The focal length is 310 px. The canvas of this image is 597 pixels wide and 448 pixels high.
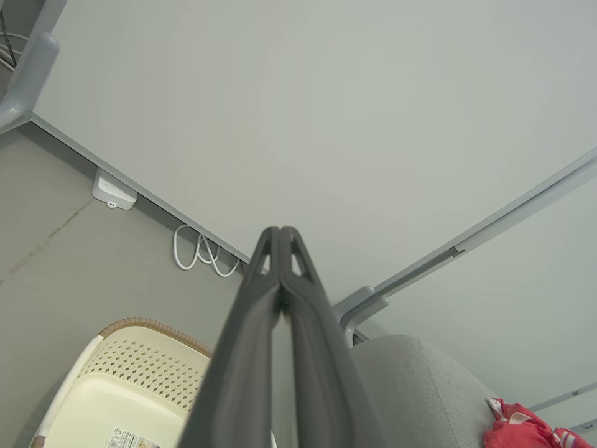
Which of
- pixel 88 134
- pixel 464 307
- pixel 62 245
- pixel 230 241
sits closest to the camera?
pixel 62 245

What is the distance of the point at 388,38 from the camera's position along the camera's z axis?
0.535m

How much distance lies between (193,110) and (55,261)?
381mm

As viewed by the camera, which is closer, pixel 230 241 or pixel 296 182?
pixel 296 182

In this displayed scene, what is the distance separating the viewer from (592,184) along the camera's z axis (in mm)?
730

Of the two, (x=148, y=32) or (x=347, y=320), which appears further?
(x=347, y=320)

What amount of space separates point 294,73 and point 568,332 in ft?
4.206

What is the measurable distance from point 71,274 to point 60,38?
0.429m

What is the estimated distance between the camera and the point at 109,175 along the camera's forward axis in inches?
27.39

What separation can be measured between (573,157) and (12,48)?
139.3 cm

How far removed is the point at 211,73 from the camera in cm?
55.4

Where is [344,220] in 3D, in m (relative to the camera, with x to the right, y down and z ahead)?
(0.114, -0.009, 0.767)

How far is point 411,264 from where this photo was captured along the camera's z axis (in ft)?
2.855

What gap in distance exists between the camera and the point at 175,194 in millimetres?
703

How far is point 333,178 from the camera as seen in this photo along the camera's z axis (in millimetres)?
696

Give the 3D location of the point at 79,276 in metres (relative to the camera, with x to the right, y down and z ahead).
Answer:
(-0.407, 0.098, 0.546)

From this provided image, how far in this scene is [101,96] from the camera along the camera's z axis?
1.861 feet

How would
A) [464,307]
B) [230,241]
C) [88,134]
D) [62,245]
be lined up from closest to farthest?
[62,245] → [88,134] → [230,241] → [464,307]

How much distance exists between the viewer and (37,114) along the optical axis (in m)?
0.580

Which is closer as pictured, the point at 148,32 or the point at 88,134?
the point at 148,32

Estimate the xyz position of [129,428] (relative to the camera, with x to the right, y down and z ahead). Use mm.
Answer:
(-261, 315, 455)

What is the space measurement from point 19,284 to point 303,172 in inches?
21.88

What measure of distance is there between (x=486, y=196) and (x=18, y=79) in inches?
40.47
